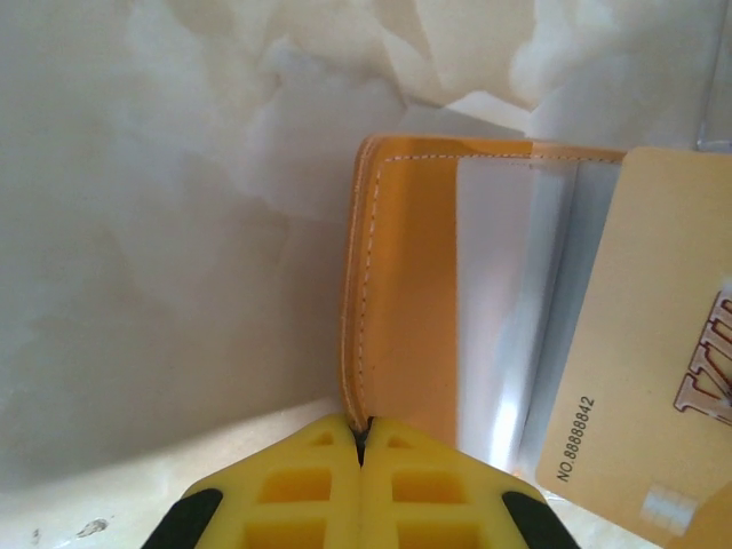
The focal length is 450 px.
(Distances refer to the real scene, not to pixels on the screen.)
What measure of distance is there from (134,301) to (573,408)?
0.098m

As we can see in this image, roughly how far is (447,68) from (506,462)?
11.0cm

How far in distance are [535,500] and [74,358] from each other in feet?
0.264

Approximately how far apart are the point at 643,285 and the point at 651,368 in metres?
0.018

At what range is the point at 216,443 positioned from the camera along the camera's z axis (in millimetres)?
99

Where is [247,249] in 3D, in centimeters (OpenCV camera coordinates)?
(-2.2, -0.6, 8.9)

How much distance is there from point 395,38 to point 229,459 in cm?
9.6

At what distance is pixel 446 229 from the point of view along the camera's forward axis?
0.330 feet

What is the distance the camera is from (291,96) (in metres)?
0.083

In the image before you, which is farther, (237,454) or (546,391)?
(546,391)

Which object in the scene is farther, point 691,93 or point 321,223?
point 691,93

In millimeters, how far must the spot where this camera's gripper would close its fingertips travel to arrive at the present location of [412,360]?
23

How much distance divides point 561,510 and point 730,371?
110mm

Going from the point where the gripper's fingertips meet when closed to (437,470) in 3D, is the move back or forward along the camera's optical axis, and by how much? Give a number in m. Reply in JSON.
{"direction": "back", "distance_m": 0.023}

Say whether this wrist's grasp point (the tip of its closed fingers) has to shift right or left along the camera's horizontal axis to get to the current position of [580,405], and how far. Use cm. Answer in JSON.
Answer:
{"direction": "right", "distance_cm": 5.1}

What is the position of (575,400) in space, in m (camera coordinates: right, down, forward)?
(0.050, 0.028, 0.104)

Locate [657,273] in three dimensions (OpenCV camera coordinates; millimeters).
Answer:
(60, -1, 89)

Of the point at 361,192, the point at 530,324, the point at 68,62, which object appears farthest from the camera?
the point at 530,324

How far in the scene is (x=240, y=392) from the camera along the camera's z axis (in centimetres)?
9.8

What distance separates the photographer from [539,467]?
0.370ft

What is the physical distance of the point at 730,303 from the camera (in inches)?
3.27

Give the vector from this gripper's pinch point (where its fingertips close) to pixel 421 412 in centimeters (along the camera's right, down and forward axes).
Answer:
(1.5, -0.1, 1.7)

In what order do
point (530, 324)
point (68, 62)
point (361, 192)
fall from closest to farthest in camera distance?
point (68, 62)
point (361, 192)
point (530, 324)

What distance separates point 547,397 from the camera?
12.5 cm

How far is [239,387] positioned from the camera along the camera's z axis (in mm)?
97

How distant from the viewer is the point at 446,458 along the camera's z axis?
0.241ft

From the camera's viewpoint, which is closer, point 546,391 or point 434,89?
point 434,89
